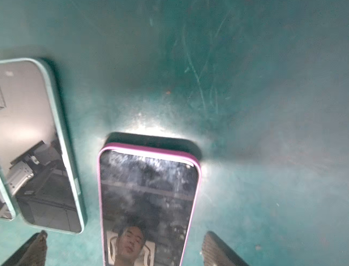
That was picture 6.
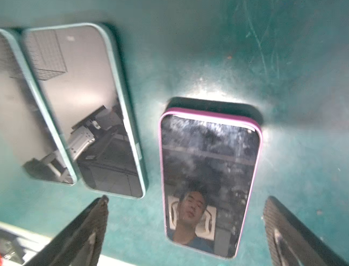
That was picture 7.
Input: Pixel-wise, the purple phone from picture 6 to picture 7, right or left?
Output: Right
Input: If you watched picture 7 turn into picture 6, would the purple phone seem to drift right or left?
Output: Left
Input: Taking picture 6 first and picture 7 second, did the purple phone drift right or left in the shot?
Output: Right
